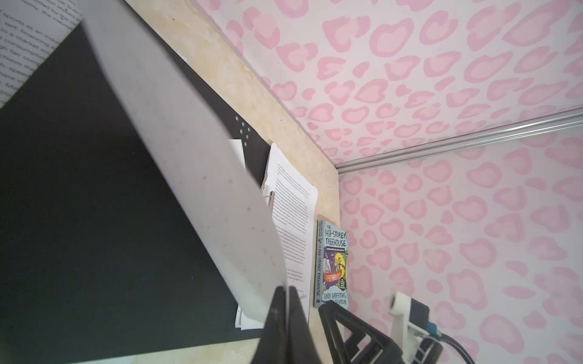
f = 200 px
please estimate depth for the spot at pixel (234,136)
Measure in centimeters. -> 33.3 cm
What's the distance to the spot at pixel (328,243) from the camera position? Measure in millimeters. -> 533 mm
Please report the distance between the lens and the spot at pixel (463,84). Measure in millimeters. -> 454 mm
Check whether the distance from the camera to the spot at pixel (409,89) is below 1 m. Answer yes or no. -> yes
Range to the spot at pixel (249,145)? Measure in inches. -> 14.2 in
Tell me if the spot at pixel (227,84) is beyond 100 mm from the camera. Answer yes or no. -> yes
